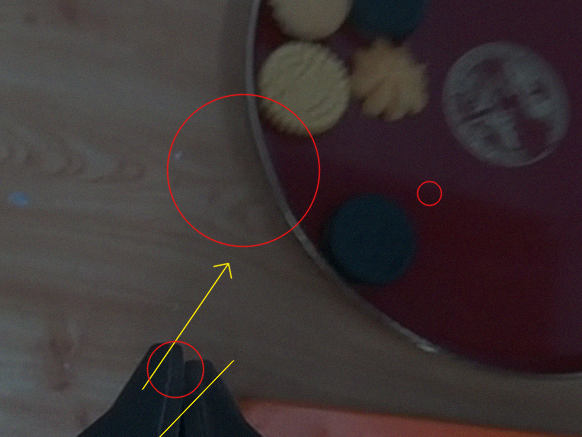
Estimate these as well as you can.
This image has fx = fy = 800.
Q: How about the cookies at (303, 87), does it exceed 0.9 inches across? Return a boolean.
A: true
